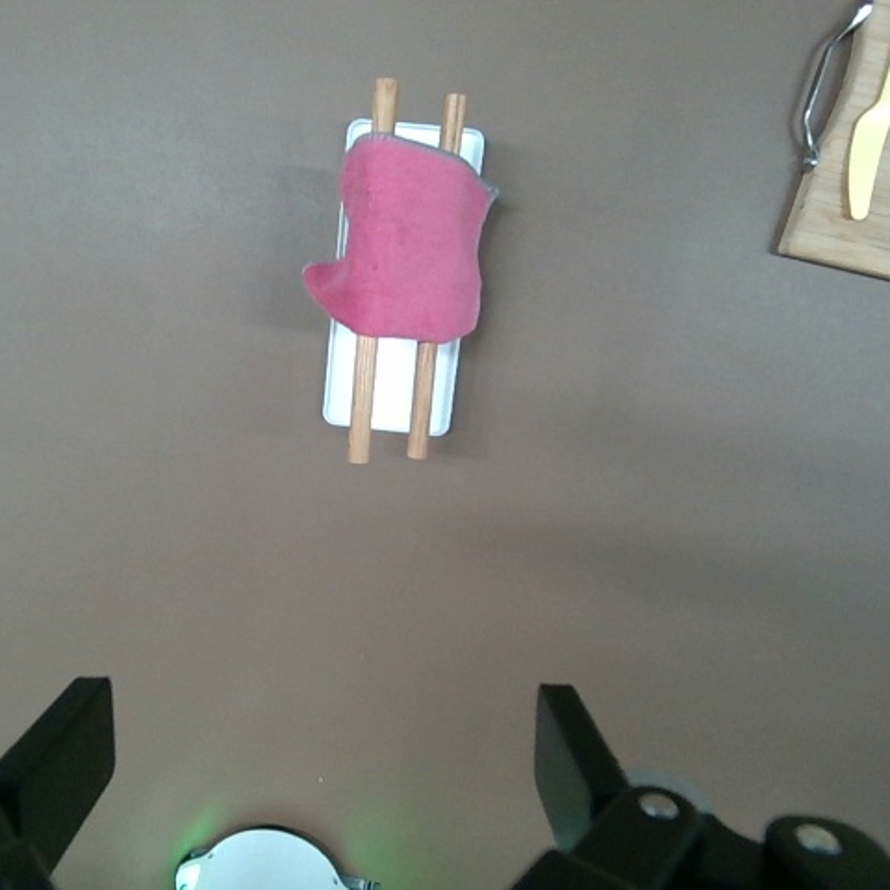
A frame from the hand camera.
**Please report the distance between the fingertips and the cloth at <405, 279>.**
34.2 cm

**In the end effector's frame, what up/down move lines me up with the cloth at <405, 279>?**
up 14.7 cm

